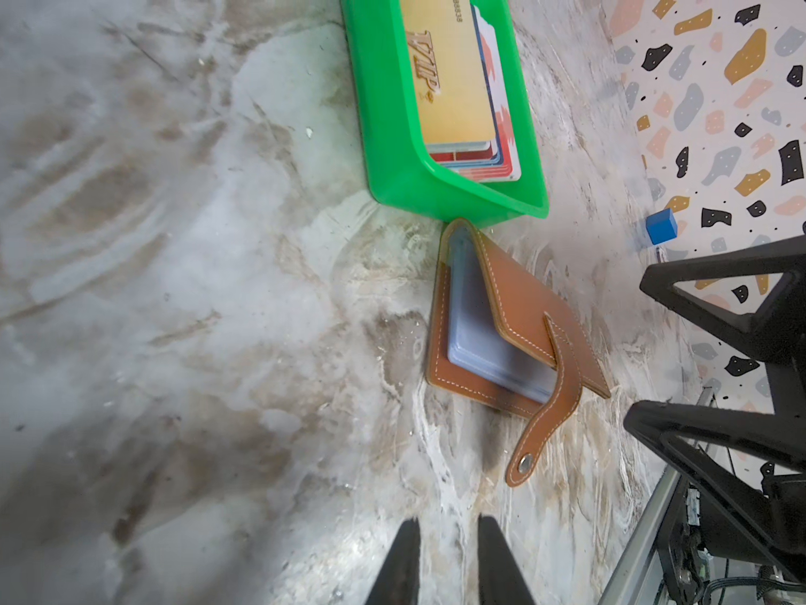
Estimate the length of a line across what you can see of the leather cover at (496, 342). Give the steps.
Actual size ≈ 9.2 cm
Endpoints: (438, 266), (560, 424)
Apparent size = √((560 - 438)² + (424 - 266)²) = 200 px
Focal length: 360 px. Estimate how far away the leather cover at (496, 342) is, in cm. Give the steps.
Depth = focal length · actual size / apparent size = 360 · 9.2 / 200 = 16.6 cm
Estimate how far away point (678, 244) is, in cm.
62.6
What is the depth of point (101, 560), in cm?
8.2
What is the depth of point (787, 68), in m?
0.51
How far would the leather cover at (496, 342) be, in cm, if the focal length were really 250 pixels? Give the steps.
Depth = focal length · actual size / apparent size = 250 · 9.2 / 200 = 11.5 cm
